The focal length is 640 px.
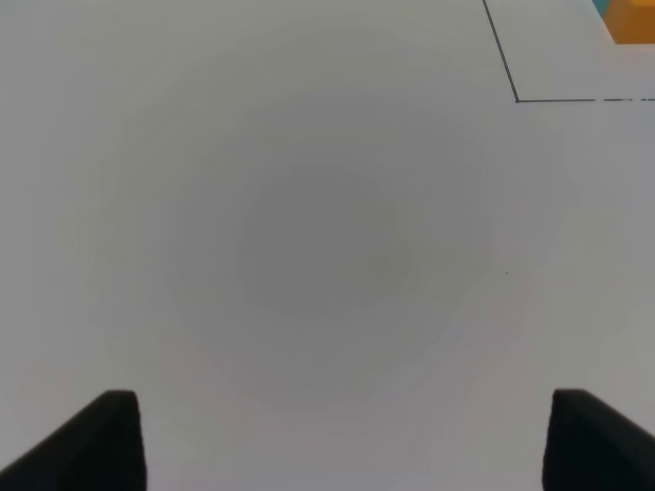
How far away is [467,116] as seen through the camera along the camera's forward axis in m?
0.524

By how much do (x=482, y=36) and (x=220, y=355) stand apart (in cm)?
39.0

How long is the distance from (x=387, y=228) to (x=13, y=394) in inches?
9.81

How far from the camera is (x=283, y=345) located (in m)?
0.385

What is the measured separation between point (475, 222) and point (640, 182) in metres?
0.136

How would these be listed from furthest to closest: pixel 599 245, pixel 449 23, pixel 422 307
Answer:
pixel 449 23
pixel 599 245
pixel 422 307

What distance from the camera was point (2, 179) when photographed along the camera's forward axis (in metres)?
0.459

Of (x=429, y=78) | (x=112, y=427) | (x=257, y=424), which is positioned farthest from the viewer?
(x=429, y=78)

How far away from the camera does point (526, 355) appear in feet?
1.270

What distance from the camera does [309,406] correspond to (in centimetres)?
36.1

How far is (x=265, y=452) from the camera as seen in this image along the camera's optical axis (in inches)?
13.54

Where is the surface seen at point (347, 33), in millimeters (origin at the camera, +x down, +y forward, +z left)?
(-191, 588, -18)

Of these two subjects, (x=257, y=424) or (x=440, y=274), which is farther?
(x=440, y=274)

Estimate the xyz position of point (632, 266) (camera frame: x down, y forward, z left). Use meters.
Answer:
(0.014, 0.433, -0.203)

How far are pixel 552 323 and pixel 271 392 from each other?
0.179 m

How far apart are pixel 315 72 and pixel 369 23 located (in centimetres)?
8.9

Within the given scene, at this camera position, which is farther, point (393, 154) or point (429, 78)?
point (429, 78)

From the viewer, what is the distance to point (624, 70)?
569mm

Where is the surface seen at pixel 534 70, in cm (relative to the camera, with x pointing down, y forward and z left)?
(-15.1, 56.5, -17.9)

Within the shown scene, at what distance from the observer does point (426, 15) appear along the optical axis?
610 millimetres

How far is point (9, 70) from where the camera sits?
0.534 meters

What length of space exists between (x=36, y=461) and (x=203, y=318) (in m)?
0.304

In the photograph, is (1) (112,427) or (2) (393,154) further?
(2) (393,154)
